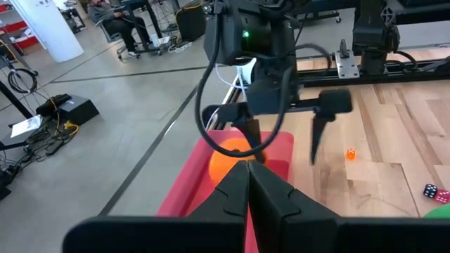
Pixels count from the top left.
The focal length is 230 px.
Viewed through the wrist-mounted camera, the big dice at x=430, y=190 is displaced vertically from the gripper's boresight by 142 mm down.
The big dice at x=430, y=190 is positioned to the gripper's right.
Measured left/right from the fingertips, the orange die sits 217 mm to the right.
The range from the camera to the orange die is 418 mm.
